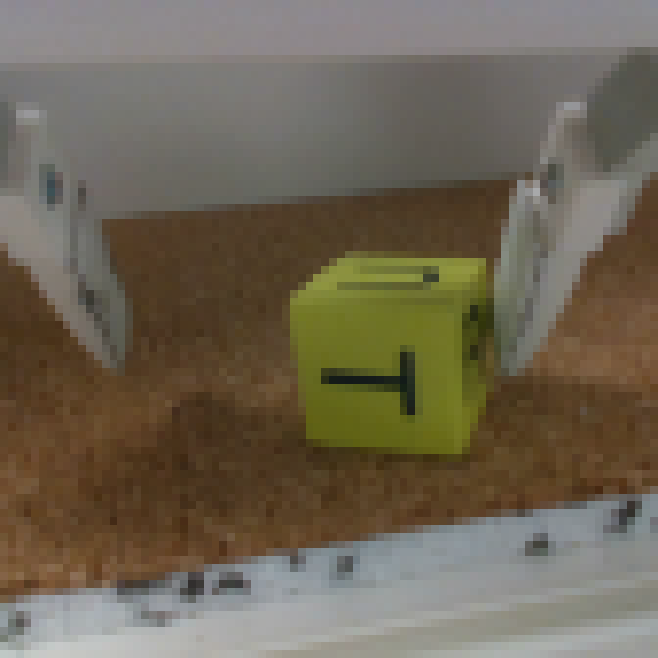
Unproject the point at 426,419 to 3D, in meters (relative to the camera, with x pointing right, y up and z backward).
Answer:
(0.018, -0.018, -0.165)

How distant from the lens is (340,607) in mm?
150

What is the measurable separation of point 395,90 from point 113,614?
1.125ft

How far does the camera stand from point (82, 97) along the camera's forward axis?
1.366 ft

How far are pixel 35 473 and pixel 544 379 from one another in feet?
0.39

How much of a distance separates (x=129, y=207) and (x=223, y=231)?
3.28 inches

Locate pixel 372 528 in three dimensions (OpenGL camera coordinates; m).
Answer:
(0.006, -0.036, -0.149)

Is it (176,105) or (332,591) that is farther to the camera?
(176,105)

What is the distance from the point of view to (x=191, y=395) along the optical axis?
0.21 m

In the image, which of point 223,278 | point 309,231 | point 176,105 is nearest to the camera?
point 223,278

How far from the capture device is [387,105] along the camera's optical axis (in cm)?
43.4

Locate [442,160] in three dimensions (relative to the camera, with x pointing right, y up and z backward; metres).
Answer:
(0.057, 0.092, -0.445)

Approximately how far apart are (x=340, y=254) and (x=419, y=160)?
0.14m

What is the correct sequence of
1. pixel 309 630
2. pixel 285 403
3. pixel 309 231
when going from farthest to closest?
pixel 309 231 > pixel 285 403 > pixel 309 630

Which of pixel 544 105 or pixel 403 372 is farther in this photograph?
pixel 544 105

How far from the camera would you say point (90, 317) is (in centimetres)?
17.2

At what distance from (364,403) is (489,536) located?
0.116 feet

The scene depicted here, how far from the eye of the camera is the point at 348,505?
0.16 metres

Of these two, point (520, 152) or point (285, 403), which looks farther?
point (520, 152)

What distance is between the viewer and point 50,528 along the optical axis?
15.6cm

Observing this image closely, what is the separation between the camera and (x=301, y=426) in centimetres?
18.7

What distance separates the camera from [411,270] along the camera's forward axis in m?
0.18

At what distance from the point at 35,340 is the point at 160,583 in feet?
0.43
